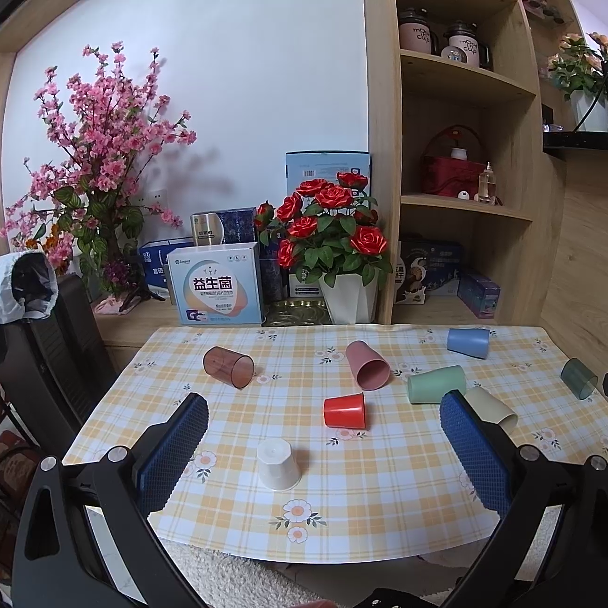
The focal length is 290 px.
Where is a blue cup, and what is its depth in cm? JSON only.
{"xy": [470, 340], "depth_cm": 62.4}
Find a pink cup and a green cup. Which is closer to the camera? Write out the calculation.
Pink cup: pixel (372, 372), depth ≈ 58.4 cm
Green cup: pixel (429, 387), depth ≈ 49.0 cm
Depths: 49.0 < 58.4
Closer: green cup
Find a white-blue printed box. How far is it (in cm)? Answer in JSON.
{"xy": [216, 281], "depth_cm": 79.5}
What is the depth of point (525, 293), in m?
0.715
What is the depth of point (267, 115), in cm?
82.4
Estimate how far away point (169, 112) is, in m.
0.791
